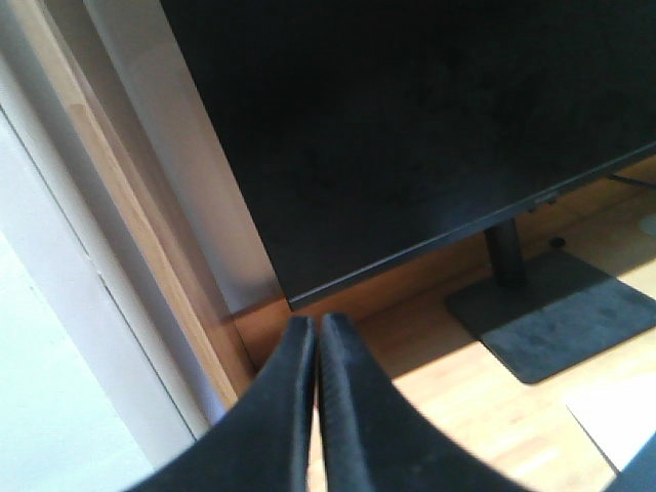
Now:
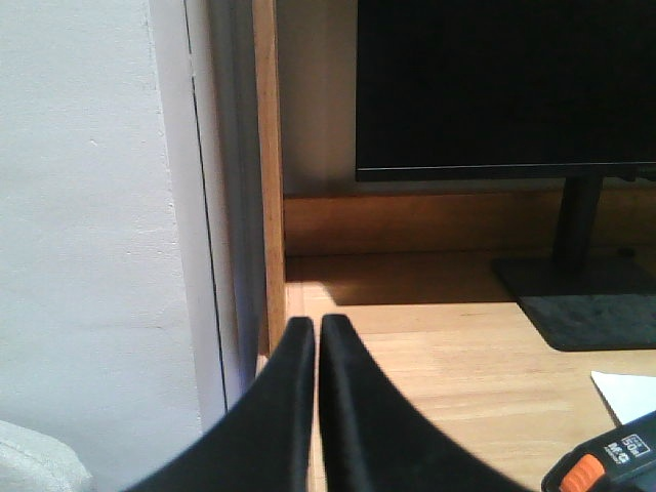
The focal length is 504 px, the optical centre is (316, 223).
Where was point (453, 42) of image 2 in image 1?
[332, 159]
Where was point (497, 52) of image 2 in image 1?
[374, 152]
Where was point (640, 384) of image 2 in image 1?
[611, 398]
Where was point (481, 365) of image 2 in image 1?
[470, 432]
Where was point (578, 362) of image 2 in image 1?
[551, 393]
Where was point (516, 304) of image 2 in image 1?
[480, 344]
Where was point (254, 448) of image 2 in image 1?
on the gripper
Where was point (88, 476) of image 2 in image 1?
out of view
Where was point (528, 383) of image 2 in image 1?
[516, 438]
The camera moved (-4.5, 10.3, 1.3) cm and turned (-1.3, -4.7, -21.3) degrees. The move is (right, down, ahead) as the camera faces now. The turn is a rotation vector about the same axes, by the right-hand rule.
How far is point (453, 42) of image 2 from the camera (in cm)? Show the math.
In image 1: (332, 159)
Lens distortion: small
With the camera's turn undone = (332, 159) rotated by (1.3, 4.7, 21.3) degrees = (397, 165)
Parallax in y = 165 - 42 = 123 px
Pixels from centre = 165 - 223 = -58 px
Depth = (focal length * move down - pixels from centre * move ahead) / parallax = (504 * 10.3 - (-58) * 1.3) / 123 = (5191.2 - (-75.4)) / 123 = 5266.6 / 123 = 42.8 cm
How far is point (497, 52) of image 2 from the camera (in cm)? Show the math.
In image 1: (374, 152)
Lens distortion: small
With the camera's turn undone = (374, 152) rotated by (1.3, 4.7, 21.3) degrees = (440, 174)
Parallax in y = 174 - 52 = 122 px
Pixels from centre = 174 - 223 = -49 px
Depth = (focal length * move down - pixels from centre * move ahead) / parallax = (504 * 10.3 - (-49) * 1.3) / 122 = (5191.2 - (-63.7)) / 122 = 5254.9 / 122 = 43.1 cm
